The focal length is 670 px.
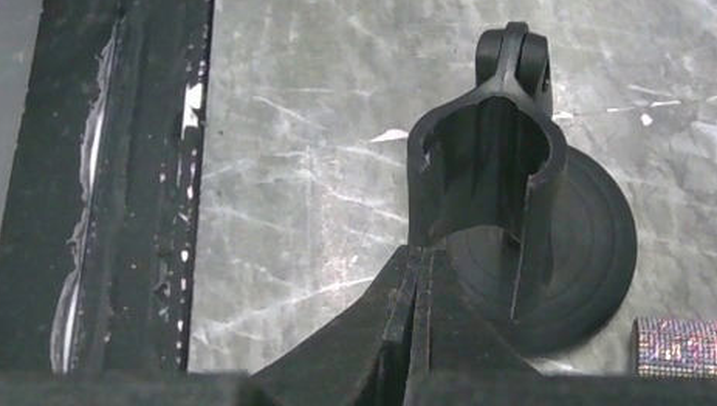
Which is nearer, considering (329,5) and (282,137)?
(282,137)

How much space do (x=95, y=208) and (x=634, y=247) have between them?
303mm

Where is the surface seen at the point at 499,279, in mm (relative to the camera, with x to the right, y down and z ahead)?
(69, 37, 323)

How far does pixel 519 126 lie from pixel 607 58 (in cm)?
22.2

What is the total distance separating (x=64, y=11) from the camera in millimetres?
473

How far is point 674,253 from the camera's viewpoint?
0.321 m

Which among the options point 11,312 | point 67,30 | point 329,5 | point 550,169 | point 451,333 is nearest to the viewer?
point 451,333

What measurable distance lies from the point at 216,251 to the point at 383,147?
10.9cm

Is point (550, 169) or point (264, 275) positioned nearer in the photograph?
point (550, 169)

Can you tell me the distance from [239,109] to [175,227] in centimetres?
7.9

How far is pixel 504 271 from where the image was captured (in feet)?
1.058

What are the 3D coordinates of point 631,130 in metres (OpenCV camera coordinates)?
(0.148, -0.039, 0.349)

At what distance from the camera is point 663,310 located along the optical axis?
313 mm

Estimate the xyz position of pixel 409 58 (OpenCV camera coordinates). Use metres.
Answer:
(0.031, -0.087, 0.400)

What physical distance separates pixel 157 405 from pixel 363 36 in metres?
0.395

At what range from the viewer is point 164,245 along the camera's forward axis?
394mm

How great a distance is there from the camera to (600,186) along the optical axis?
1.092 feet

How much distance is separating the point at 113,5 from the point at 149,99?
8.2 cm

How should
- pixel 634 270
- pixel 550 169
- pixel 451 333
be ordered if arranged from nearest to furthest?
pixel 451 333
pixel 550 169
pixel 634 270

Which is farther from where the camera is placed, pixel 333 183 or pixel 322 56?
pixel 322 56

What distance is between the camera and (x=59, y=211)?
41.6 cm

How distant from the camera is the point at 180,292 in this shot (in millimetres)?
383

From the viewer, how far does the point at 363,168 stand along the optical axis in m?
0.381
